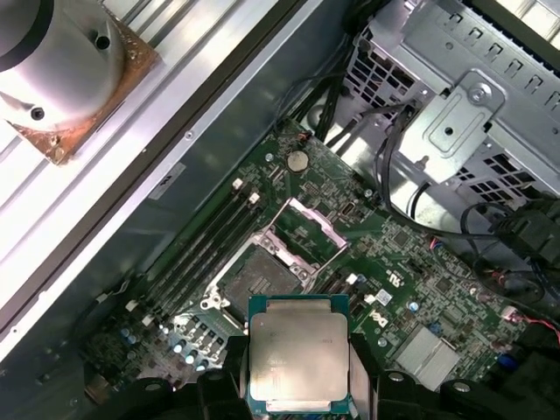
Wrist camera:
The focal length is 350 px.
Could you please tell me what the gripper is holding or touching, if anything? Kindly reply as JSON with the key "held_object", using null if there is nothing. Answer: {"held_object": "cpu"}
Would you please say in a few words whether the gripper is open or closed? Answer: Closed on an object
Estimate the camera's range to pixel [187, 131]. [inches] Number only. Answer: 7.3
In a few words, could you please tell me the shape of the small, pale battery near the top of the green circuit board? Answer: Round, like a disc
